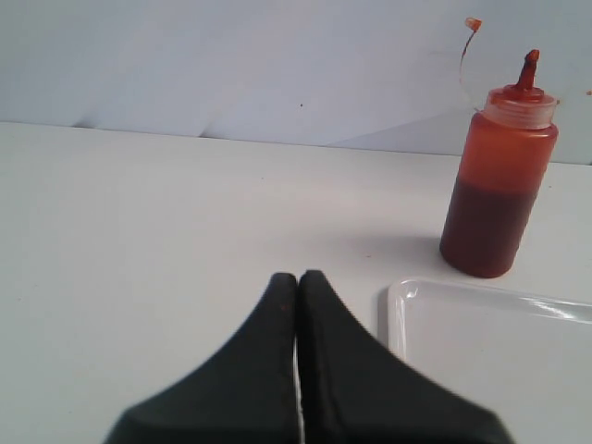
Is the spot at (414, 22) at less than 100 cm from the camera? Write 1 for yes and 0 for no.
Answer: 1
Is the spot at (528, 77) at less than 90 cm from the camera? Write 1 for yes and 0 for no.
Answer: 1
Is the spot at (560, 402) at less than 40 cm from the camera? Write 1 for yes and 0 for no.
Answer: 1
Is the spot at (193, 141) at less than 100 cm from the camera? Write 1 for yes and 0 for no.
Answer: 1
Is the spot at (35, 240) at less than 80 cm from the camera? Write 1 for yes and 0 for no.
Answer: 1
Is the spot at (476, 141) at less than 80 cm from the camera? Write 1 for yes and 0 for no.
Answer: 1
